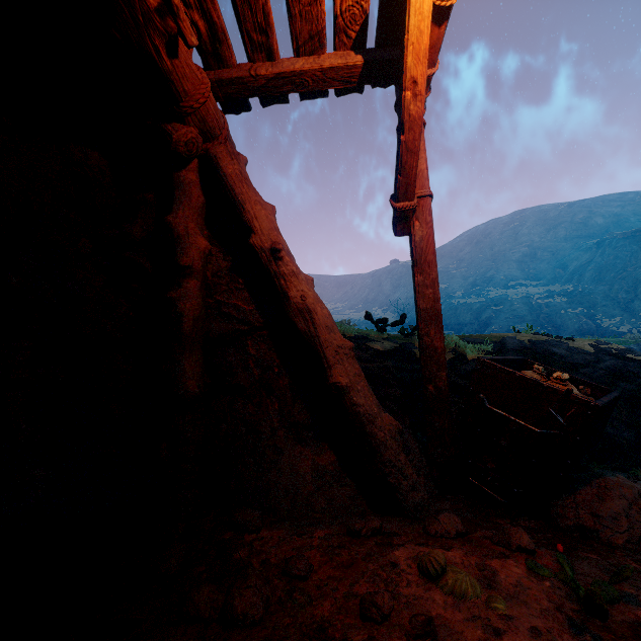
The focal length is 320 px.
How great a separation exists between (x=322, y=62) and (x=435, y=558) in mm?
4279

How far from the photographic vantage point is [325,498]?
2950mm

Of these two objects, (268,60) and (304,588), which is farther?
(268,60)

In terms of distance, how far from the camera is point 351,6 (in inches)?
113

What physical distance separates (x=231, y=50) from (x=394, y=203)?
7.13ft

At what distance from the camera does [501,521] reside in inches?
112

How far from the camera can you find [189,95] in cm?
302

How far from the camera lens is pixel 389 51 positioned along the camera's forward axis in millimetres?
3212

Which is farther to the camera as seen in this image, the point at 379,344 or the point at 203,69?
the point at 379,344

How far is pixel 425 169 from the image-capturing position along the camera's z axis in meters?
3.60

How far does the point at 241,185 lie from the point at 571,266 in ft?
227

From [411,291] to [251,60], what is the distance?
73813mm

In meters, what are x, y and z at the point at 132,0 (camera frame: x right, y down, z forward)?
(-1.31, -2.23, 2.26)

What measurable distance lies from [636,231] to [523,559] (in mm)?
69596

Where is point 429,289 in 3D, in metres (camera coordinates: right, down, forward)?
(1.18, -0.34, 3.50)

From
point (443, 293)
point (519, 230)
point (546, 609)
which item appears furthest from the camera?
point (519, 230)

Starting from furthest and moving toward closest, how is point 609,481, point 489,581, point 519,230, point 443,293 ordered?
point 519,230 > point 443,293 > point 609,481 > point 489,581

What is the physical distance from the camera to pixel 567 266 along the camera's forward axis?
57171 millimetres

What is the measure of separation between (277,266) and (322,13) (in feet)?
7.46

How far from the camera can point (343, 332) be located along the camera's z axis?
5.85 meters

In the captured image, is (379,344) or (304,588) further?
(379,344)

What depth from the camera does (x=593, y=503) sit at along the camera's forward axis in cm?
261

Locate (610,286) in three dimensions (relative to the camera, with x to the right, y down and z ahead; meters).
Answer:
(39.47, -4.66, 44.09)
